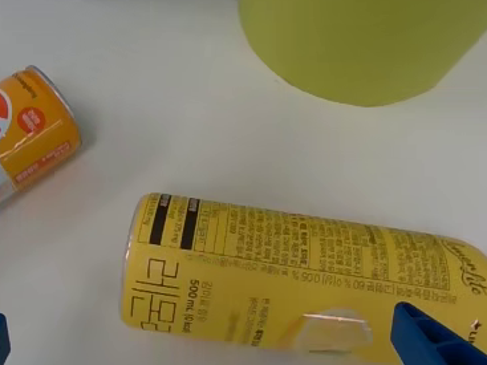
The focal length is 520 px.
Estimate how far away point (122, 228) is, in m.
0.29
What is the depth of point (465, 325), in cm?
21.5
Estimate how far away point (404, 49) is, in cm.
28.1
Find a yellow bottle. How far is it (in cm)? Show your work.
Position in the image: (309, 278)
Opposite edges: (315, 352), (335, 220)
Span in the image = √((335 − 315)² + (352 − 220)²) = 134 px
True span ≈ 5.8 cm
Depth = focal length × true span ÷ span in the image = 520 × 5.8 ÷ 134 = 22.5 cm
